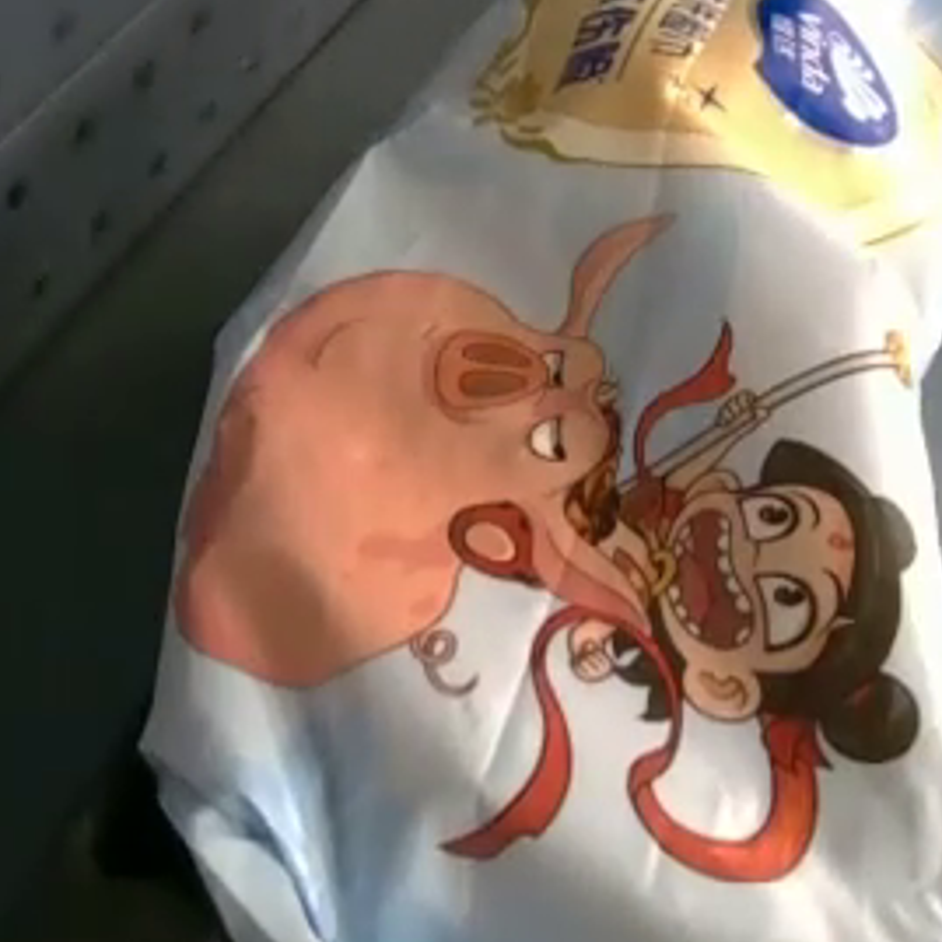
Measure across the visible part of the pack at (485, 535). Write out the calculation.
Actual size ≈ 6.8 cm
Endpoints: (184, 520), (939, 559)
Size in pixels = sqrt((939 - 184)^2 + (559 - 520)^2) = 756 px
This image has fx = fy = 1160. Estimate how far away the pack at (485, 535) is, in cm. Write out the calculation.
Depth = focal length * actual size / size in pixels = 1160 * 6.8 / 756 = 10.4 cm
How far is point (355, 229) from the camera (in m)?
0.13
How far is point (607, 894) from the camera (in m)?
0.09
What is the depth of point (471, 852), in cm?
8.8
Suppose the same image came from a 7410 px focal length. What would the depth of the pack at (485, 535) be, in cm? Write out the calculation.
Depth = focal length * actual size / size in pixels = 7410 * 6.8 / 756 = 66.7 cm
